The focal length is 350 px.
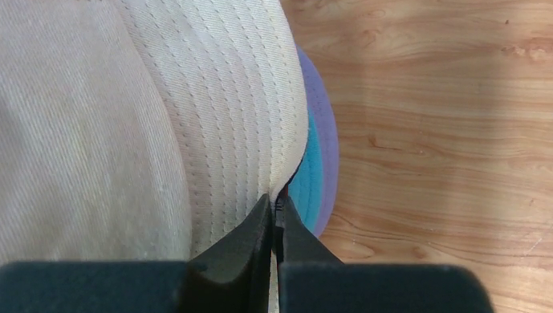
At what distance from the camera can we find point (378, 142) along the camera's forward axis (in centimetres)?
24.5

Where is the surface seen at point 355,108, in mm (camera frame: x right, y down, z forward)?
(59, -36, 255)

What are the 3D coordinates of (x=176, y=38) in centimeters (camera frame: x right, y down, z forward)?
(-3.9, -4.6, 13.6)

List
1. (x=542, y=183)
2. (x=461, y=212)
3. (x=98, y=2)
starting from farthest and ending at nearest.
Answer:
1. (x=461, y=212)
2. (x=542, y=183)
3. (x=98, y=2)

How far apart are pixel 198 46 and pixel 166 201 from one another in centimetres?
6.2

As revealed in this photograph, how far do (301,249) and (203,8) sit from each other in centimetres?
10.2

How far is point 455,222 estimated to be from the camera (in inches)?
8.56

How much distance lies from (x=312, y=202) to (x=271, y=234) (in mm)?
76

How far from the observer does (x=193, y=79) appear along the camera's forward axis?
0.14 m

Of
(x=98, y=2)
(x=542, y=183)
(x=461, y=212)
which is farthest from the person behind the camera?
(x=461, y=212)

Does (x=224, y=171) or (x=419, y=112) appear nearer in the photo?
(x=224, y=171)

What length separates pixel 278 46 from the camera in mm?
140

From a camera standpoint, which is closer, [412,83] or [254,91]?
[254,91]

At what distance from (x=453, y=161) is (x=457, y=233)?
46 millimetres

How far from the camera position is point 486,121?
8.22 inches

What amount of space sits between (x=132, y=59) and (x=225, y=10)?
0.04 metres

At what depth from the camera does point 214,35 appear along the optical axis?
0.454ft

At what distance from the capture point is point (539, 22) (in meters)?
0.20

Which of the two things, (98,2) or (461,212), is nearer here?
(98,2)

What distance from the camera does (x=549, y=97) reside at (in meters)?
0.19

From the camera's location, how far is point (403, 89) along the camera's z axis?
237mm

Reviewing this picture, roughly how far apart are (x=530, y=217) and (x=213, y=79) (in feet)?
0.64

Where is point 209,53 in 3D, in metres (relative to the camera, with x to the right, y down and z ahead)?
(-0.026, -0.041, 0.138)
